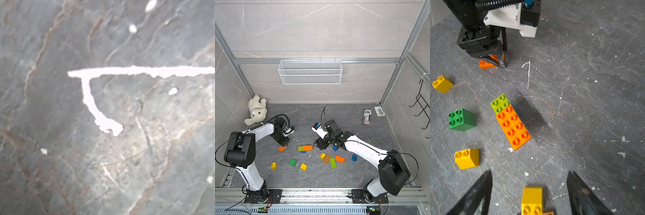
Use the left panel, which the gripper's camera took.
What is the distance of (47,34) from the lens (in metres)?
0.069

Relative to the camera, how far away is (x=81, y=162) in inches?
3.18

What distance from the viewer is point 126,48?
0.251 ft

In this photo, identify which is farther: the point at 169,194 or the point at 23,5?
the point at 169,194

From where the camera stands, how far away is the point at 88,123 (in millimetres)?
79

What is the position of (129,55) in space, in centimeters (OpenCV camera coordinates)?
(0.5, -1.4, 7.7)

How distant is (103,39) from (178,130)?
3.7 centimetres

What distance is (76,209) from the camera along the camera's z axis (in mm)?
85

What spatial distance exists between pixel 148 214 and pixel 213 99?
0.042m

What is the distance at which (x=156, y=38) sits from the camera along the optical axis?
0.258 feet

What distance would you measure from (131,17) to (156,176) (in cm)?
4.9

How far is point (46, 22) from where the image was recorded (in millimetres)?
68

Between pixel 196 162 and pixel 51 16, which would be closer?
pixel 51 16

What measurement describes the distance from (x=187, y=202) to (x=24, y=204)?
58 millimetres

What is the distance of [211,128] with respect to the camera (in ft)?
0.301

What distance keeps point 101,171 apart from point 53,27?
0.045 m

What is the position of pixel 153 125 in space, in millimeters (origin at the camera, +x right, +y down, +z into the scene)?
(13, 6, 85)

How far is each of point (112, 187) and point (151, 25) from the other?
0.049 metres

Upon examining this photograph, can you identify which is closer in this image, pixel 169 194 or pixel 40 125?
pixel 40 125

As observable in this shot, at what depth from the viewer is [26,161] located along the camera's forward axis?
75 mm

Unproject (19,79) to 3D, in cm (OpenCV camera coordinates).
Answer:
(-2.5, -0.8, 6.9)
